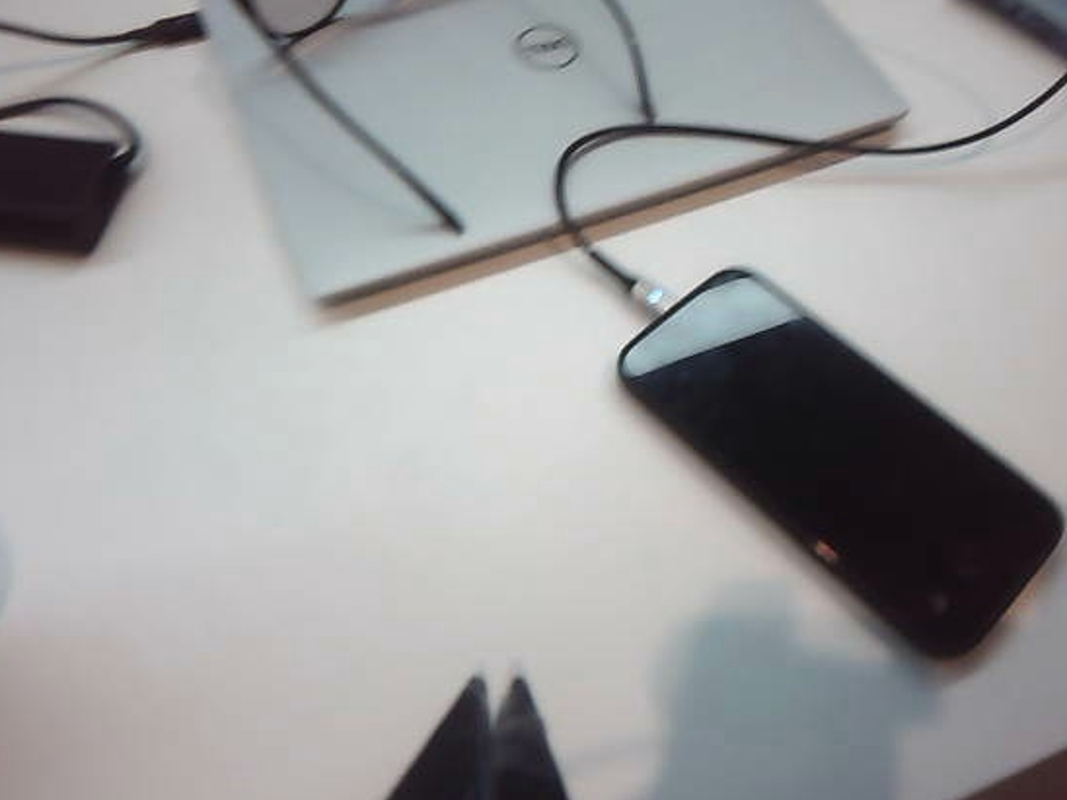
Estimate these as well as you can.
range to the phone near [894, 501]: 32 centimeters.
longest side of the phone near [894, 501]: 16 centimeters.
